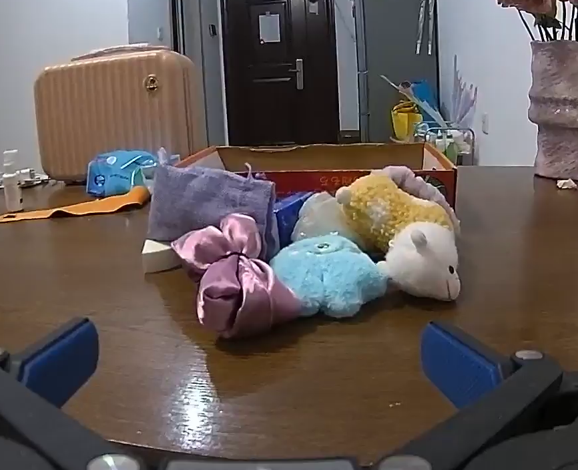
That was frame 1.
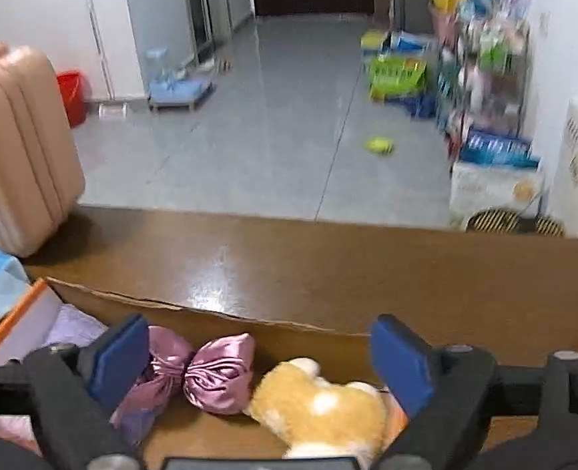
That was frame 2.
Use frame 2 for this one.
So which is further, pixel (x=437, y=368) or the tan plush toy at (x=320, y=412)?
the tan plush toy at (x=320, y=412)
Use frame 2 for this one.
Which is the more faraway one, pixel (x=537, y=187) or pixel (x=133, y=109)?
pixel (x=133, y=109)
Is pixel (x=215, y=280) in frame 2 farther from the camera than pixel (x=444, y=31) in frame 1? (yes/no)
no
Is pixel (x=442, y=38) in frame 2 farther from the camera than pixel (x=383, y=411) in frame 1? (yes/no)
yes
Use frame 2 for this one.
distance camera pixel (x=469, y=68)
182.1 centimetres
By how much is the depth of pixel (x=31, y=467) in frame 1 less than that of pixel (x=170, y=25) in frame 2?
294.2 centimetres
